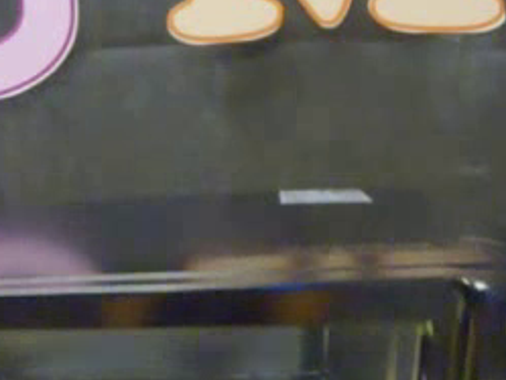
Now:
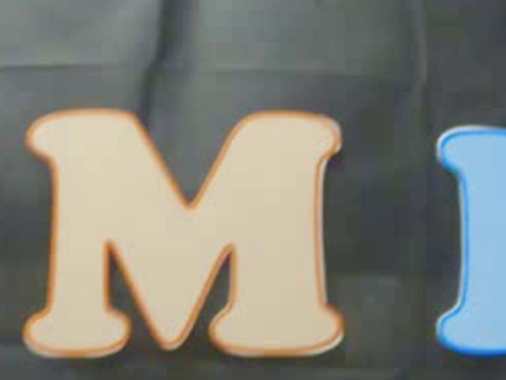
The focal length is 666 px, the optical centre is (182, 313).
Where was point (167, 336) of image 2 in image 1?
[324, 15]
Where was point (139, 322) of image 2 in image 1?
[292, 3]
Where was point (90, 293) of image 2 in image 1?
out of view
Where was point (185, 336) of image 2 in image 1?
[344, 14]
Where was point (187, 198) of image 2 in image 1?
out of view
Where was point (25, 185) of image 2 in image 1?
out of view
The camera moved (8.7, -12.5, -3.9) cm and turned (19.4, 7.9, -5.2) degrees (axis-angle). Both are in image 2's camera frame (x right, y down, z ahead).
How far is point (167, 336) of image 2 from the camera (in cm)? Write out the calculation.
Same point in image 1: (324, 15)
Lens distortion: too large to triangulate
Depth by eye ≈ 69.8 cm
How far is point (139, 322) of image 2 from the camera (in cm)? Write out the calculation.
Same point in image 1: (292, 3)
Lens distortion: too large to triangulate
Depth by eye ≈ 70.1 cm
